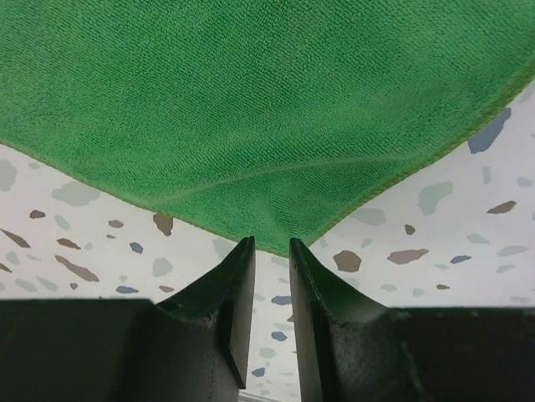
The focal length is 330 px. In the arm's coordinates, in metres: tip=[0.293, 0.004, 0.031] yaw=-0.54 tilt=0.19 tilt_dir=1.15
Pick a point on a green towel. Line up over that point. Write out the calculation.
Green towel: at (236, 117)
Spot straight below the gripper: (272, 218)
Offset right in the image ≈ -0.014 m
Offset up in the image ≈ 0.052 m
Image right, in the arm's axes = (cos(yaw), sin(yaw)) = (cos(-0.54), sin(-0.54)) = (0.858, -0.514)
Image up, in the arm's axes = (-sin(yaw), cos(yaw)) = (0.514, 0.858)
Move = offset right × image right + offset up × image up = -0.014 × (0.858, -0.514) + 0.052 × (0.514, 0.858) = (0.015, 0.052) m
Target = tip + move = (0.293, 0.004) + (0.015, 0.052) = (0.308, 0.056) m
Length of the move = √(0.015² + 0.052²) = 0.054 m
Lined up to begin with (within 0.02 m)? 0.054 ≥ 0.02, so no
